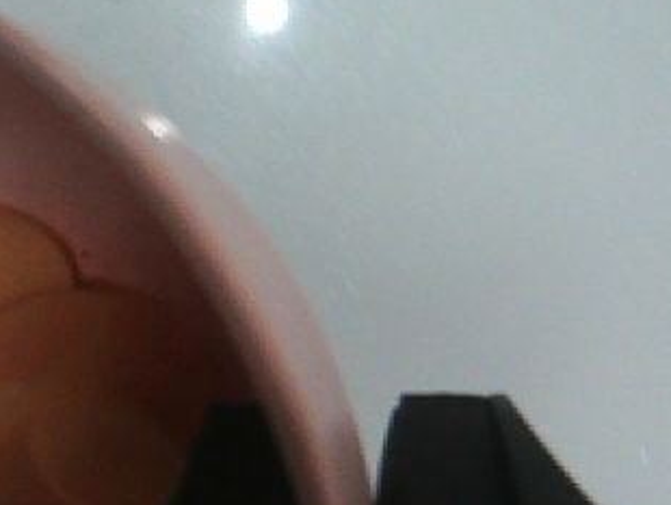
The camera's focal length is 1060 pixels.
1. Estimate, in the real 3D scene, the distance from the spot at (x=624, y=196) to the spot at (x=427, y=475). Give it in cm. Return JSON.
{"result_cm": 21.4}
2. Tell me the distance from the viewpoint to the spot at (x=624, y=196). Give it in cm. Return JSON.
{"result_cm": 30.1}
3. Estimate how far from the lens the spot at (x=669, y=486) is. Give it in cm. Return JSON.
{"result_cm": 28.0}
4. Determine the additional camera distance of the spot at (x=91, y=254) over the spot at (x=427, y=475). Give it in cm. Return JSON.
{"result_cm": 3.9}
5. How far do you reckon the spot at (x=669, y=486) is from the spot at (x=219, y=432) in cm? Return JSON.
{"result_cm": 20.4}
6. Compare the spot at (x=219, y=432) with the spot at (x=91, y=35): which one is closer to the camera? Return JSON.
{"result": "spot at (x=219, y=432)"}
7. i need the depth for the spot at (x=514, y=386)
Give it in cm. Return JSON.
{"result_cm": 28.5}
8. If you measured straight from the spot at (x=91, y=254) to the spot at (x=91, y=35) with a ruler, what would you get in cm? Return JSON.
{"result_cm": 18.0}
